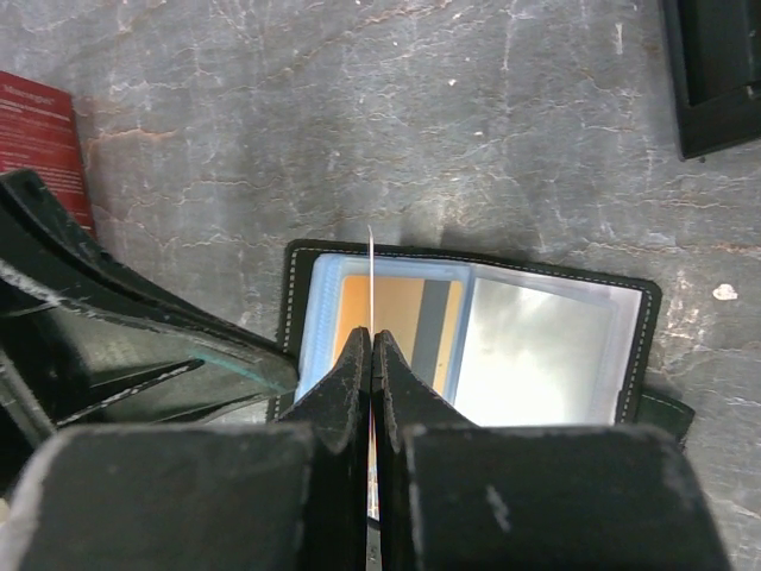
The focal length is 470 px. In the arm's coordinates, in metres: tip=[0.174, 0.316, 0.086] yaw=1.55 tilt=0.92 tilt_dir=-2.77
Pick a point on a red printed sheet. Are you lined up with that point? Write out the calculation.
Red printed sheet: pixel (36, 143)
Spot straight below the gripper: (422, 323)
Offset right in the image ≈ -0.249 m
Offset up in the image ≈ 0.099 m
Image right, in the arm's axes = (cos(yaw), sin(yaw)) = (cos(1.55), sin(1.55)) = (0.021, 1.000)
Image up, in the arm's axes = (-sin(yaw), cos(yaw)) = (-1.000, 0.021)
Move = offset right × image right + offset up × image up = -0.249 × (0.021, 1.000) + 0.099 × (-1.000, 0.021) = (-0.104, -0.247) m
Goal = tip + move = (0.174, 0.316) + (-0.104, -0.247) = (0.070, 0.069) m
Distance to move = √((-0.104)² + (-0.247)²) = 0.268 m
Lined up (within 0.02 m)? 0.268 ≥ 0.02, so no
